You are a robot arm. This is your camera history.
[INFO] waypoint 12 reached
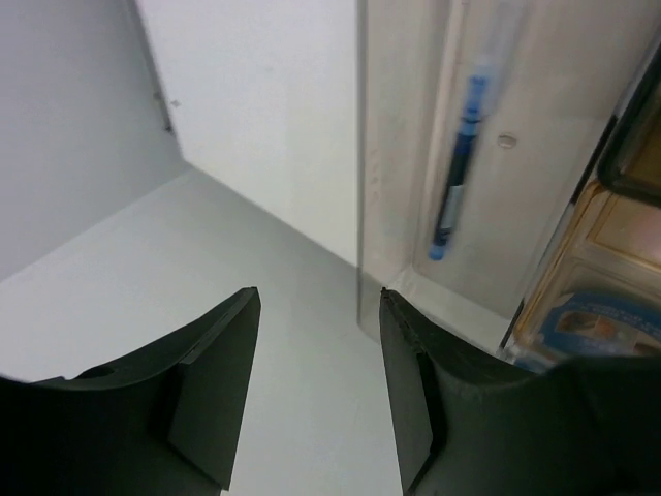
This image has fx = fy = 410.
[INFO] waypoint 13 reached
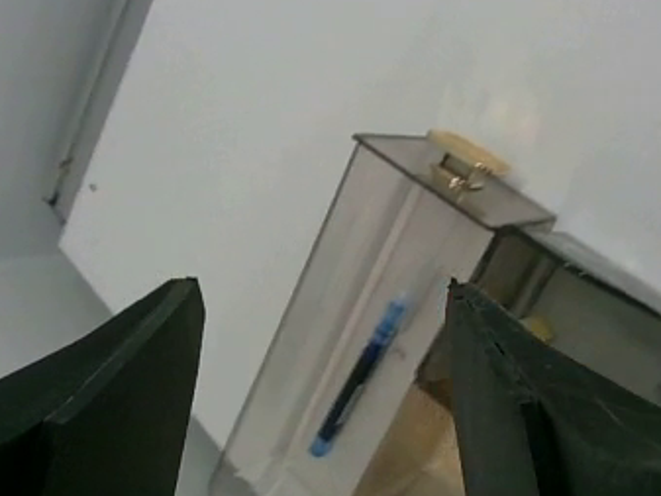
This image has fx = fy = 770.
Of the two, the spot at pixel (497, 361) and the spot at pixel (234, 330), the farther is the spot at pixel (234, 330).
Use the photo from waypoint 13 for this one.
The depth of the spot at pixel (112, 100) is 57 cm.
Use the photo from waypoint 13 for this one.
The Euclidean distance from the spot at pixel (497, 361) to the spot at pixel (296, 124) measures 35 cm.
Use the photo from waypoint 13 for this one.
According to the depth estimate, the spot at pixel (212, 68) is 48 cm from the camera.
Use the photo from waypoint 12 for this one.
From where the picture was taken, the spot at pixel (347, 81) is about 22 cm away.
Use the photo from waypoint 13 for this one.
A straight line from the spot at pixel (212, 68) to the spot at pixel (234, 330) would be 17 cm long.
